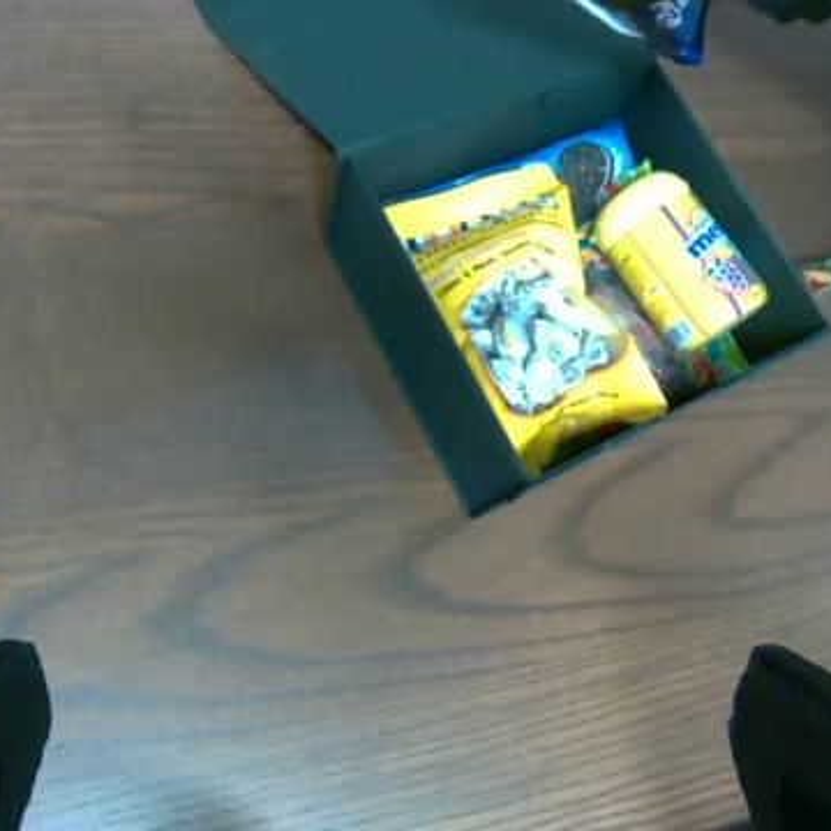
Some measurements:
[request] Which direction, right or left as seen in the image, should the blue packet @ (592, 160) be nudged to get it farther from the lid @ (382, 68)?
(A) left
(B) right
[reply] (B)
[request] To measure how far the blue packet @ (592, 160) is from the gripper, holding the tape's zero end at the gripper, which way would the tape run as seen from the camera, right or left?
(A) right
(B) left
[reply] (A)
